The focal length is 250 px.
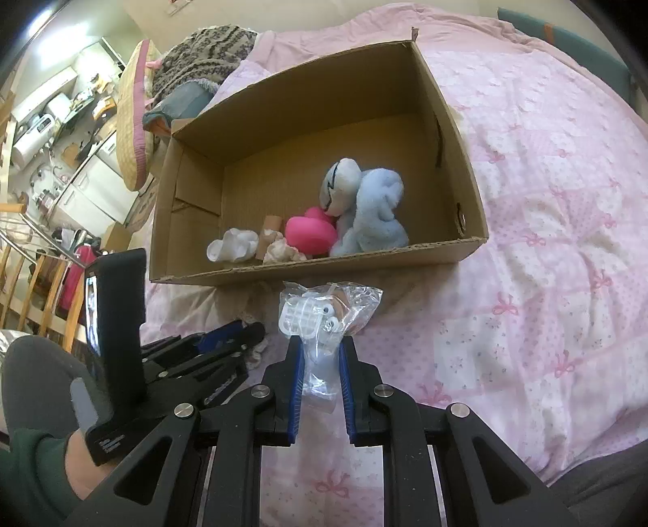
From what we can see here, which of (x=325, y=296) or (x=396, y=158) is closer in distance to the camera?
(x=325, y=296)

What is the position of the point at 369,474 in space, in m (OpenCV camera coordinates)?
(0.033, 0.135, 0.133)

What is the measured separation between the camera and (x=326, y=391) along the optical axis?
0.127m

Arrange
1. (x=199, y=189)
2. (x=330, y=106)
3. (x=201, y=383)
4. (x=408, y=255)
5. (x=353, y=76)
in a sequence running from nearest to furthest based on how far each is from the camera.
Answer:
(x=201, y=383), (x=408, y=255), (x=353, y=76), (x=330, y=106), (x=199, y=189)

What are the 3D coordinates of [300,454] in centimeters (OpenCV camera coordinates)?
(-1.7, 13.8, 16.3)

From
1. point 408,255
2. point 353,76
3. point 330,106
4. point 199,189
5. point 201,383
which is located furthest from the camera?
point 199,189

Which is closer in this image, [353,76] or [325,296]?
[325,296]

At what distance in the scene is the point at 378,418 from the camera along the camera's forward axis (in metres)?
0.068

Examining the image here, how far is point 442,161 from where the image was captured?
0.583ft

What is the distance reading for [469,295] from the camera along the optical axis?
0.178 m

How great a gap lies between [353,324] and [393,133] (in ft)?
0.715

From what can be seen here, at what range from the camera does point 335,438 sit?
0.534 feet

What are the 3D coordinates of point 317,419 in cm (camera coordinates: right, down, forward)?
(-0.4, 11.0, 17.7)

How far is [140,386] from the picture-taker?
9.6 centimetres

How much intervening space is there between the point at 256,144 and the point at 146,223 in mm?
2078

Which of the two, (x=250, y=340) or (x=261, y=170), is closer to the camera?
(x=250, y=340)

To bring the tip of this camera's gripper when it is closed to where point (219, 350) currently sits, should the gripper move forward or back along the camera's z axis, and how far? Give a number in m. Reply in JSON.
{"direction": "forward", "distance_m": 0.037}

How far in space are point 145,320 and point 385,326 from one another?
170 mm

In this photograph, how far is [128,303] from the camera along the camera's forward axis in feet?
0.311

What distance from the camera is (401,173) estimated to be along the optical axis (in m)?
0.224

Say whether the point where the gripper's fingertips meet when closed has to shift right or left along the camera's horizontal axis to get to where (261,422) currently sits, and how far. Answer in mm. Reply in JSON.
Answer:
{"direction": "left", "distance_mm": 20}

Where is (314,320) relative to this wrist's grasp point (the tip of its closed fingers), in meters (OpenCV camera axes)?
(-0.005, -0.016, 0.000)

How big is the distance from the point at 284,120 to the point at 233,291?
0.207 meters

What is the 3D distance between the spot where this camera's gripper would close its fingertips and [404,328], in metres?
0.088

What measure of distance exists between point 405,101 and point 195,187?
26.8 centimetres

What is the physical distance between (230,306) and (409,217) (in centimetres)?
20.9

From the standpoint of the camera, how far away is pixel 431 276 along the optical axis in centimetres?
20.1
